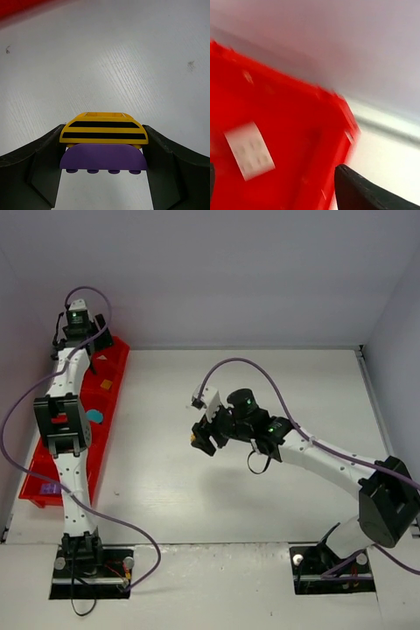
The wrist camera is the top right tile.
**Question:** How far must the jaws travel forward to reach the level of the pale rectangular brick at (249, 151), in centimetres? Answer in a sentence.
**Answer:** The pale rectangular brick at (249, 151) lies ahead of the gripper tips, along the gripper axis, by 5.9 cm.

**Question:** By how much, and which way, is the pale rectangular brick at (249, 151) off to the side of the gripper, in centimetres? Answer in a sentence.
**Answer:** The lateral shift required before the jaws line up with the pale rectangular brick at (249, 151) is 2.6 cm to the left.

